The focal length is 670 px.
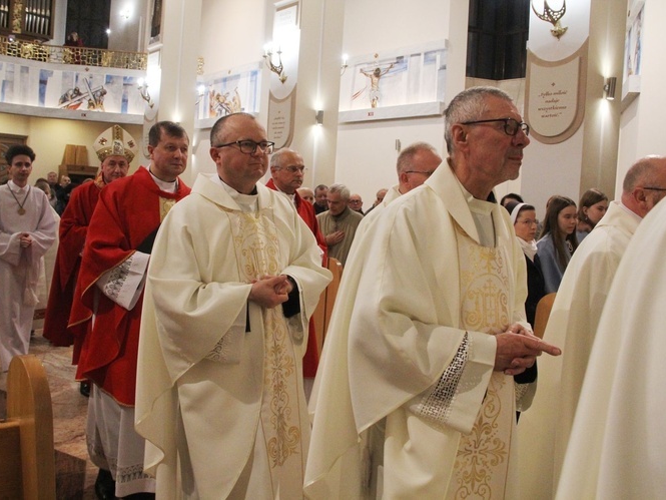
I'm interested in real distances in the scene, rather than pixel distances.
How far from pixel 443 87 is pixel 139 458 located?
12.0m

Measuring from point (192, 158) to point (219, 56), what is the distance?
3050 millimetres

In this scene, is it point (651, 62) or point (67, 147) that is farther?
point (67, 147)

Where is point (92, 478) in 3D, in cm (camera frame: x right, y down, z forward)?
(-143, 136, 396)

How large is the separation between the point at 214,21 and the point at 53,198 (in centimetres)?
821

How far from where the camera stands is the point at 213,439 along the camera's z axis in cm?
270

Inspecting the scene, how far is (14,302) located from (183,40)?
32.2ft

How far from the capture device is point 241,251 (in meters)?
2.90

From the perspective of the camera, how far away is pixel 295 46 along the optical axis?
11.1 m

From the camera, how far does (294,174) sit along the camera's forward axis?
5109 millimetres

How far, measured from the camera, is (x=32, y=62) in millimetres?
19038

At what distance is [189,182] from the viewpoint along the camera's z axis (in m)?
16.9

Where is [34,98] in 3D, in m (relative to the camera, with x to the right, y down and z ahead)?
(-8.58, -4.35, 19.09)

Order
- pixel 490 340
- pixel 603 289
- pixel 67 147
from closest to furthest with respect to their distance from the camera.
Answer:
pixel 490 340 < pixel 603 289 < pixel 67 147

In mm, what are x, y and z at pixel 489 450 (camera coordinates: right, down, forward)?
(485, 623, 2086)

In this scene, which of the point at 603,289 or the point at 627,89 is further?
the point at 627,89

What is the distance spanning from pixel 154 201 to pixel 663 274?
2863 mm

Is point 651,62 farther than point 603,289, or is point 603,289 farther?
point 651,62

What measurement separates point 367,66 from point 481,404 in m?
14.5

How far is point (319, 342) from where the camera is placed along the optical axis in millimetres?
4441

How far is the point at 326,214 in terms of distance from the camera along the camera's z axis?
689cm

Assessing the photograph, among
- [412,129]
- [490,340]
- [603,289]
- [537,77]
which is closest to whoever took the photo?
[490,340]

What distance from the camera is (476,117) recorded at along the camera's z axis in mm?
2107
